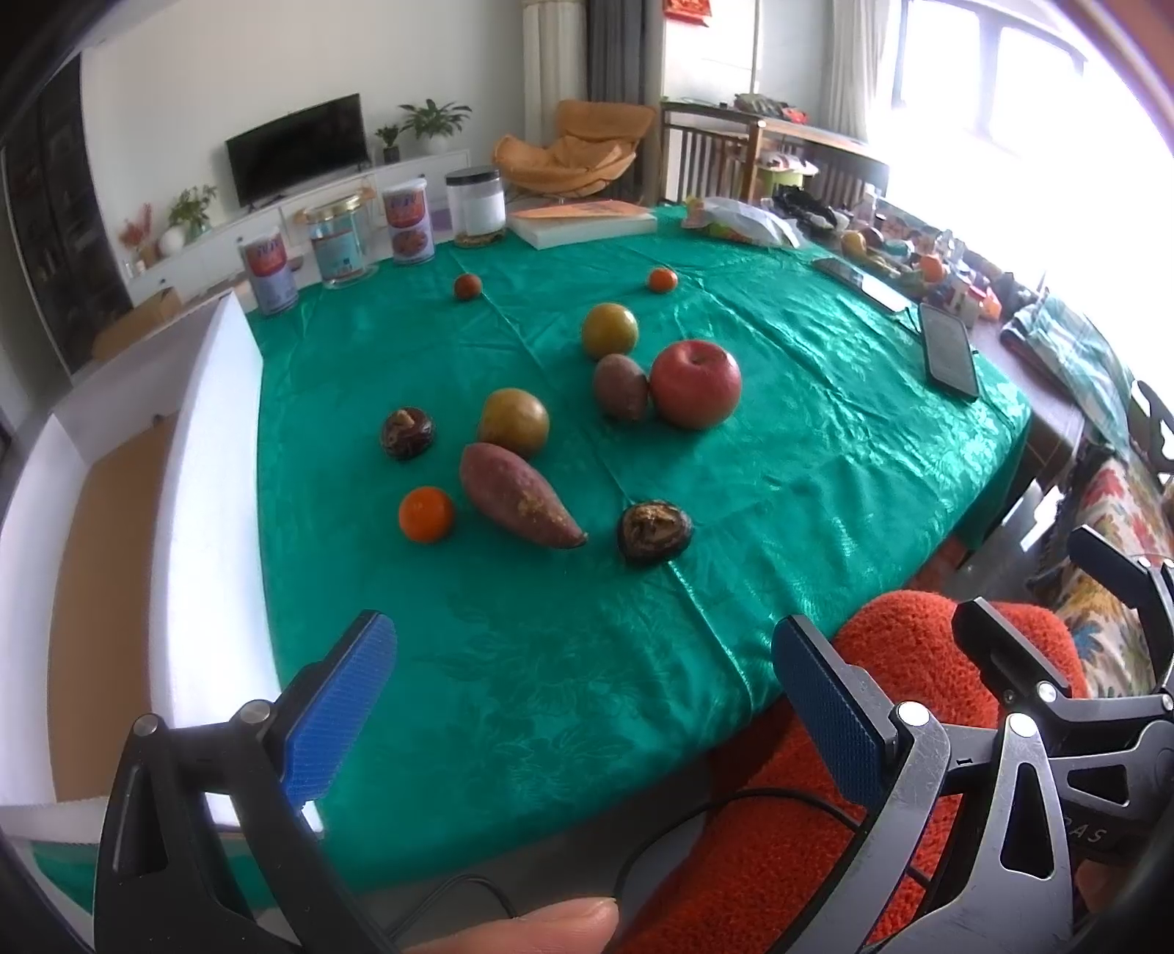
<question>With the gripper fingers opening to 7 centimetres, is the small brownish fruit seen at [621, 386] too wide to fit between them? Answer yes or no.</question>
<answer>No</answer>
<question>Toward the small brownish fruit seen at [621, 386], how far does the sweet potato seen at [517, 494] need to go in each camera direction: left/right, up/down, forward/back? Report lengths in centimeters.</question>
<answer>6.4 centimetres right, 7.6 centimetres up and 6.4 centimetres forward</answer>
